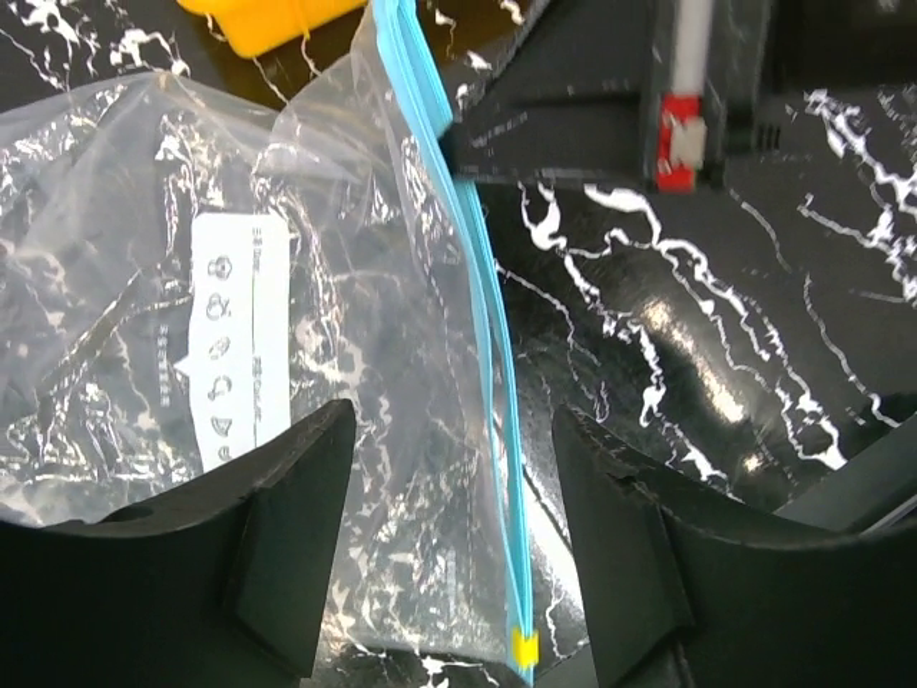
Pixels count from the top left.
Swinging the camera right or left: which one points it more at the bag seen at x=224, y=265?
Left.
If the camera had to face away from the bag seen at x=224, y=265, which way would it rotate, left or right?
Right.
